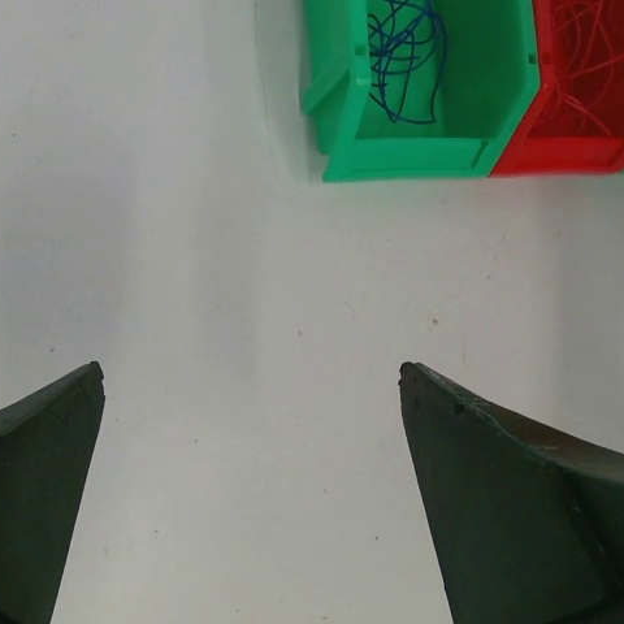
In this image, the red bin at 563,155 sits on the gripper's right.
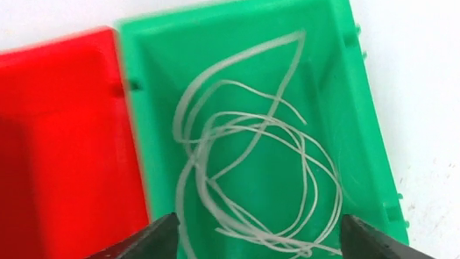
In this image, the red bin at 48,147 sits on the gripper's left.
